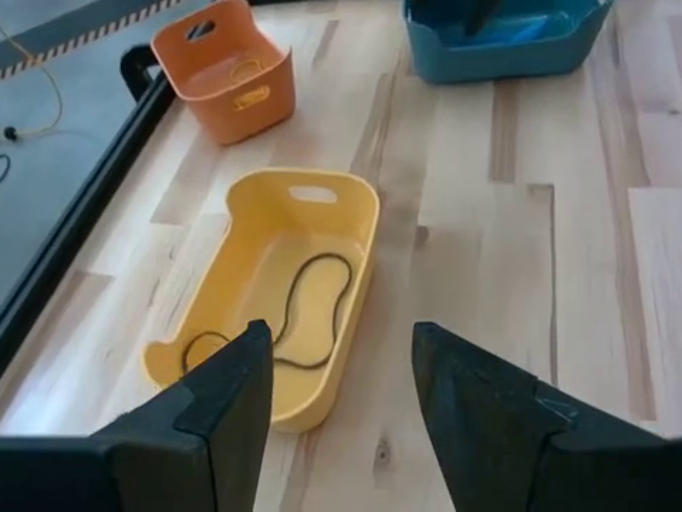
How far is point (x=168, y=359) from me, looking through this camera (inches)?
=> Its depth is about 9.9 in.
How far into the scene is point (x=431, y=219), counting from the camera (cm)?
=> 32.8 cm.
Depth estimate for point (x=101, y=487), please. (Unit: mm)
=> 34 mm or so.
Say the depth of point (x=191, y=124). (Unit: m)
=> About 0.442 m from the camera.
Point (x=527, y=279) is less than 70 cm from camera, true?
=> Yes.
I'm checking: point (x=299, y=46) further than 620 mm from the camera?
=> No.
